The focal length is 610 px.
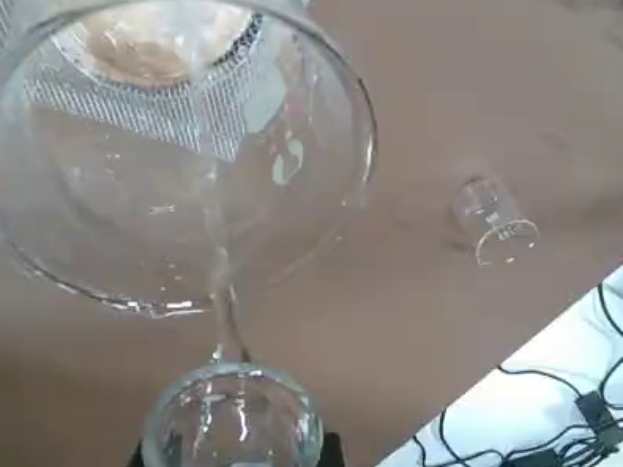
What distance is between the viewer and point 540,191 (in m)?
0.542

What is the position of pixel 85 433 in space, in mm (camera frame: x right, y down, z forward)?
(-246, 217, 646)

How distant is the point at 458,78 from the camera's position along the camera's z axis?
0.439m

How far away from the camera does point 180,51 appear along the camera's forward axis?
0.771 ft

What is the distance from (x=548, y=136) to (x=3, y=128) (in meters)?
0.453

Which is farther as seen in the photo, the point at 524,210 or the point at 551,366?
the point at 551,366

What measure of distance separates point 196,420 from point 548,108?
42.5cm

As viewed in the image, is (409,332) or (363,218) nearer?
(363,218)

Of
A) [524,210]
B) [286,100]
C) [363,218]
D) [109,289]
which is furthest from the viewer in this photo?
[524,210]

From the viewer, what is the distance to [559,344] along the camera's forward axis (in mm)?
738

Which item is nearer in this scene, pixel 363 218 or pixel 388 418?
pixel 363 218

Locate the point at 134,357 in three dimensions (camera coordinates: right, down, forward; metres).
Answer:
(-0.170, 0.119, 0.575)

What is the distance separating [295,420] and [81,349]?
0.472 meters

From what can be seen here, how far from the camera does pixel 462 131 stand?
47.5 centimetres

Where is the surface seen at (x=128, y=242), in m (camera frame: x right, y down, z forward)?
(-0.054, 0.003, 0.179)

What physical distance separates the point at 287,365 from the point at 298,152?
469mm

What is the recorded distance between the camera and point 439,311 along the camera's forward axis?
24.93 inches

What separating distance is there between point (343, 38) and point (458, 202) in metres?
0.194

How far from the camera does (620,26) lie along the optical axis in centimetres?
44.1

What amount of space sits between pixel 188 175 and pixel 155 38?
0.210 ft

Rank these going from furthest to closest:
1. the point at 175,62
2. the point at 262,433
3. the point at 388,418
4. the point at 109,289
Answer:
the point at 388,418
the point at 175,62
the point at 109,289
the point at 262,433

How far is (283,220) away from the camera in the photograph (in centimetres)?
20.5

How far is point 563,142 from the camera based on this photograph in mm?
507
